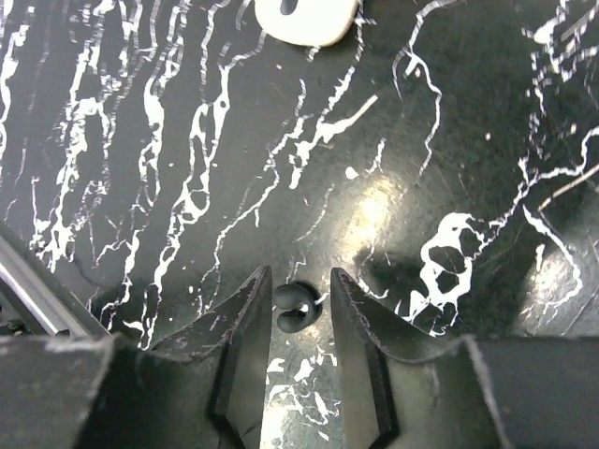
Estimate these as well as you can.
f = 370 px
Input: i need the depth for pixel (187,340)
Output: about 7.8cm
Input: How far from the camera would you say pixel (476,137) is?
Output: about 15.9cm
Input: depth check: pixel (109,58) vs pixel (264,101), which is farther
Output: pixel (109,58)
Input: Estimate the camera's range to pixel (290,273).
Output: about 20.6cm
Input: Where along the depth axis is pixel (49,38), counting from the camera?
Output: about 32.1cm
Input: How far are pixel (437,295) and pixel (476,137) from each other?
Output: about 7.2cm
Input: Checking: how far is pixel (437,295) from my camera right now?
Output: about 16.8cm
